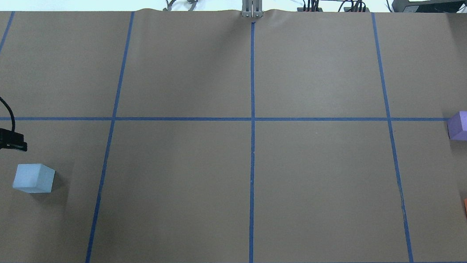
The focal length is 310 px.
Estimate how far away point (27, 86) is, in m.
0.93
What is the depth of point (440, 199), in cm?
82.5
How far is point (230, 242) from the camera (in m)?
0.78
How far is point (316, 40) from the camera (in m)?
1.00
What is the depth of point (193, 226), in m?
0.79
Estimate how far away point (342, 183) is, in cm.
83.6
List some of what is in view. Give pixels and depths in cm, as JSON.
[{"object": "aluminium frame post", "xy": [252, 7], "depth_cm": 98.7}, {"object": "black power adapter box", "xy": [400, 5], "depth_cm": 114.2}, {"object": "purple foam block", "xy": [461, 126], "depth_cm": 83.8}]
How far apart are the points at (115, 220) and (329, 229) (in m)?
0.55
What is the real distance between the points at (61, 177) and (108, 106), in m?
0.23
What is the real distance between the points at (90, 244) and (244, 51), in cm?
70.1
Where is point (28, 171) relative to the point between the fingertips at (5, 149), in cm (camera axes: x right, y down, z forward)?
0.2, 5.4, 7.0
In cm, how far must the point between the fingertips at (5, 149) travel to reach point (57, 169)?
14.5
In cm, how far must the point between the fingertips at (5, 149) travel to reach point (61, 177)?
15.2
